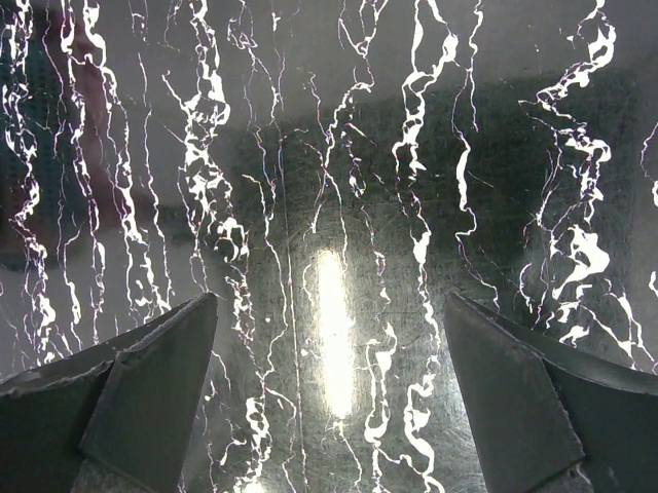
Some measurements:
<question>Camera-to-pixel (398, 133) range?
[A] 34.0 centimeters
[B] 57.1 centimeters
[C] 20.2 centimeters
[D] 96.0 centimeters</question>
<answer>[A]</answer>
<question>What's the distance from my viewpoint to pixel (360, 211)?
[A] 51.5 centimeters
[B] 35.9 centimeters
[C] 25.1 centimeters
[D] 17.5 centimeters</question>
<answer>[B]</answer>
<question>Judge whether pixel (305, 268) lies more than 80 centimeters away from the camera.
[A] No
[B] Yes</question>
<answer>[A]</answer>
<question>Of pixel (132, 64) and pixel (602, 317), which has the smaller depth?
[A] pixel (602, 317)
[B] pixel (132, 64)</question>
<answer>[A]</answer>
<question>Work out how far pixel (602, 317) is from pixel (132, 64).
[A] 50.3 centimeters
[B] 10.9 centimeters
[C] 23.4 centimeters
[D] 5.1 centimeters</question>
<answer>[A]</answer>
